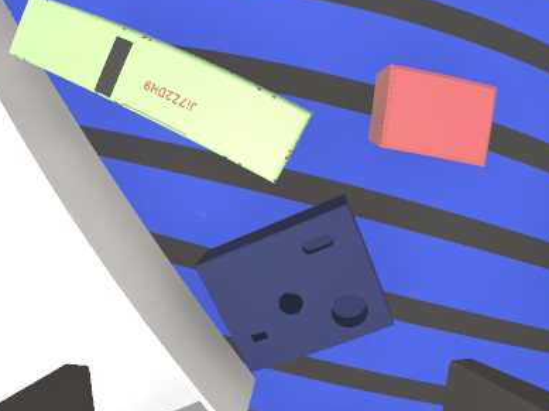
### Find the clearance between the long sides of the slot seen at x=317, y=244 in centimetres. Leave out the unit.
0.6

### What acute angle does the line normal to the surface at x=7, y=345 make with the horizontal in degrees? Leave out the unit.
90

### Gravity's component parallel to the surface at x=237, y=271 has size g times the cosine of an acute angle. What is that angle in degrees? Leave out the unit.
90

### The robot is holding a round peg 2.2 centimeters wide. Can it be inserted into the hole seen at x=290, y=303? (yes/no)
No

